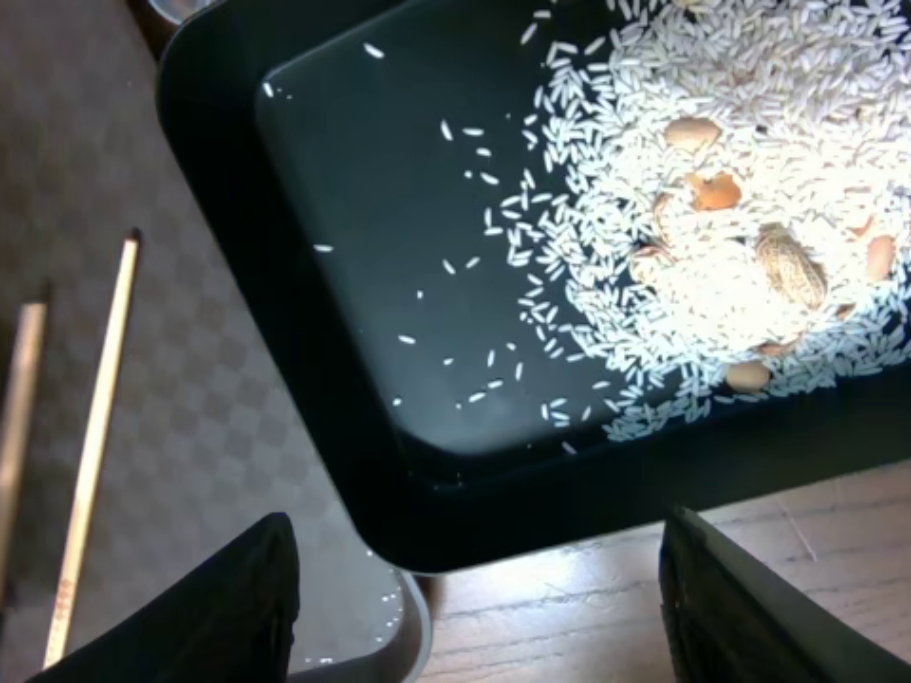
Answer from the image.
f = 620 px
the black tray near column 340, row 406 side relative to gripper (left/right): left
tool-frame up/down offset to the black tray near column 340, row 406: down: 4.2 centimetres
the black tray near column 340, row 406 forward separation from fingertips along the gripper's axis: 11.6 centimetres
